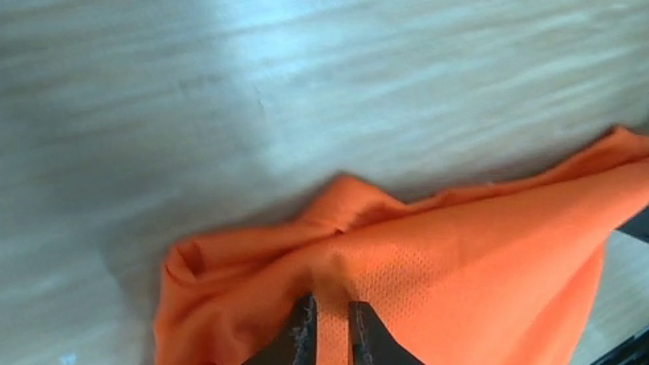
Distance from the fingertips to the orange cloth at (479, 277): 2.0 inches.
